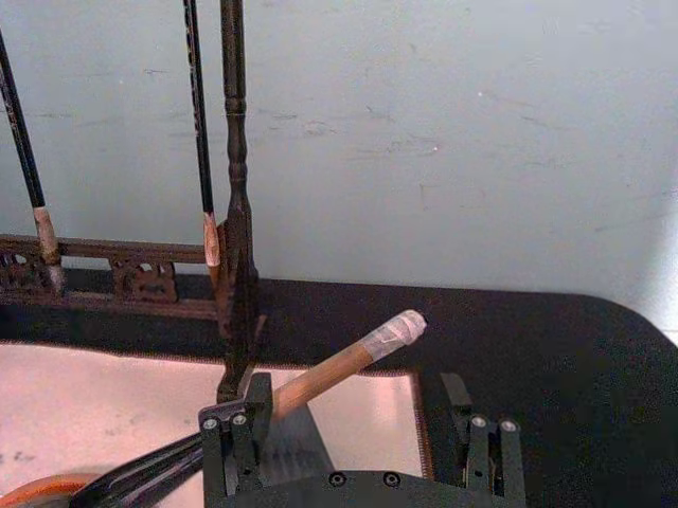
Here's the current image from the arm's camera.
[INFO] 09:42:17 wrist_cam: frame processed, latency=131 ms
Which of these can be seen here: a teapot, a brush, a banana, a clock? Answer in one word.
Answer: Brush
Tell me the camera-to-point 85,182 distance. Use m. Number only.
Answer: 0.457
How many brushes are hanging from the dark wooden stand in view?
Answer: Two brushes.
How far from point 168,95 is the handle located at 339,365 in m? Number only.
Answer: 0.339
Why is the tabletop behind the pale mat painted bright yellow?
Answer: It's black, not yellow.
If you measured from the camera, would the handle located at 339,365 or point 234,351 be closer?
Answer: handle located at 339,365
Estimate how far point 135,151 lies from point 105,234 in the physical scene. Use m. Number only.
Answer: 0.110
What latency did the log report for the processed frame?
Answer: The log reported a latency of 131 ms.
